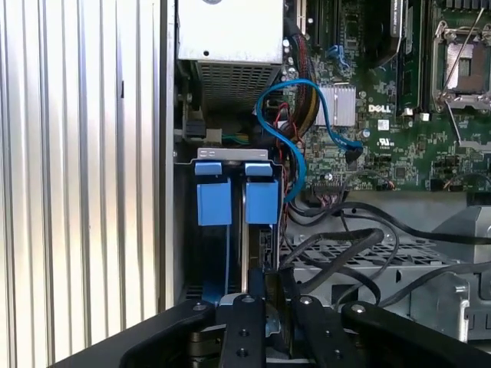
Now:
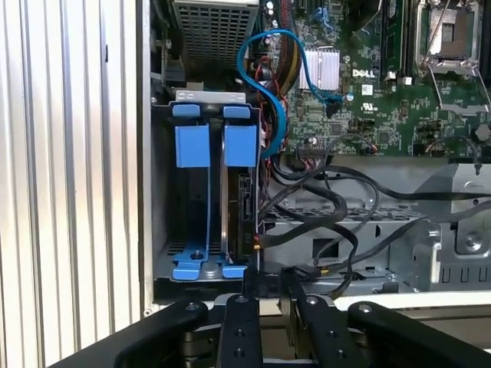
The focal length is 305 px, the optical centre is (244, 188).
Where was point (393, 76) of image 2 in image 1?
[411, 112]
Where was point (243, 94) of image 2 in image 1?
[265, 150]
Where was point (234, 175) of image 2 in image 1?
[255, 232]
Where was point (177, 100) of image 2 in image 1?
[199, 157]
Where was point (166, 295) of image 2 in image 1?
hidden
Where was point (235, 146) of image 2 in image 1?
[257, 203]
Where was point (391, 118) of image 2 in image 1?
[408, 153]
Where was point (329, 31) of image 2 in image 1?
[345, 67]
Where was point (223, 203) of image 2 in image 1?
[244, 257]
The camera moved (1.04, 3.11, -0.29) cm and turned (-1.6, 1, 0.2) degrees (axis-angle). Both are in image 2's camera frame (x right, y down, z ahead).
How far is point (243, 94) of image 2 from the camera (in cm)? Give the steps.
Match in image 1: (265, 150)
Lens distortion: small
Corrected for the turn = (265, 150) rotated by (1.6, -1, -0.2) degrees = (260, 141)
Shift in y = 141 - 94 = 47 px
Pixels from centre = 141 - 188 = -47 px
Depth = (focal length * move down - pixels from centre * move ahead) / shift = (305 * 3.11 - (-47) * (-0.29)) / 47 = (948.55 - 13.63) / 47 = 934.92 / 47 = 19.9 cm
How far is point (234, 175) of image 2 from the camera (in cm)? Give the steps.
Match in image 1: (255, 232)
Lens distortion: small
Corrected for the turn = (255, 232) rotated by (1.6, -1, -0.2) degrees = (250, 223)
Shift in y = 223 - 175 = 48 px
Pixels from centre = 223 - 188 = 35 px
Depth = (focal length * move down - pixels from centre * move ahead) / shift = (305 * 3.11 - 35 * (-0.29)) / 48 = (948.55 - (-10.15)) / 48 = 958.7 / 48 = 20.0 cm
